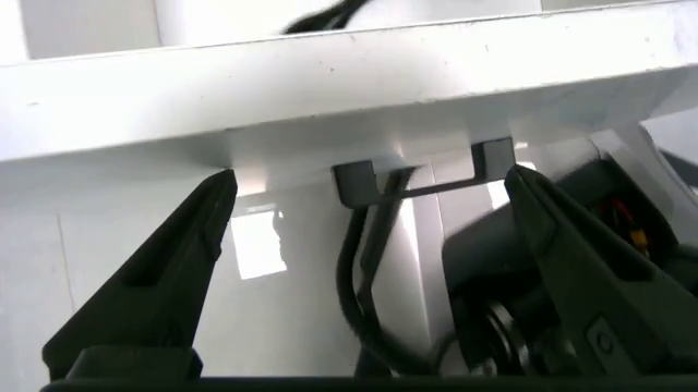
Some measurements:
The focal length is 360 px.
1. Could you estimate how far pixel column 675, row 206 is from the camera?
37.7 centimeters
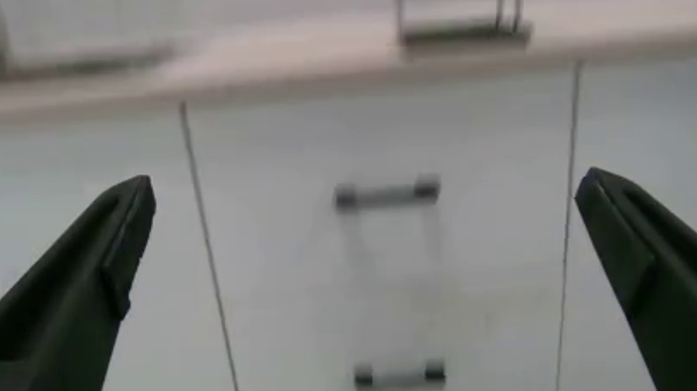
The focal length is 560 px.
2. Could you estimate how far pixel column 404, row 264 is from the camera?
59.7 centimeters
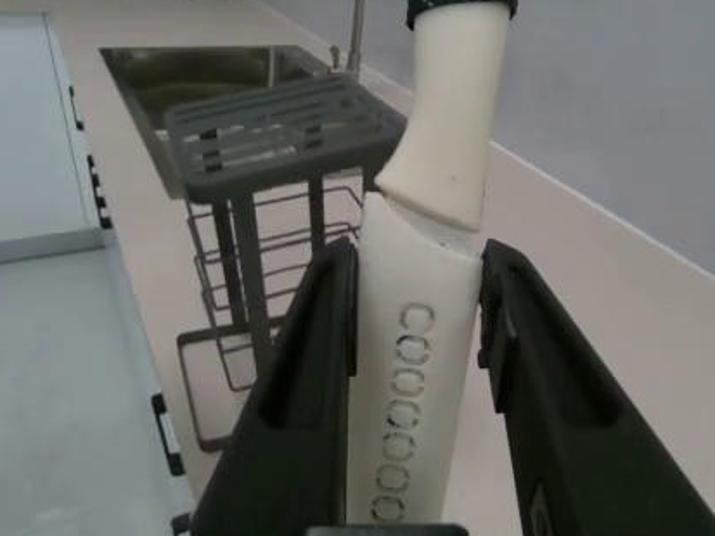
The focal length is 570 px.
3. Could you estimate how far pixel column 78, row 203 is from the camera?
173.9 centimeters
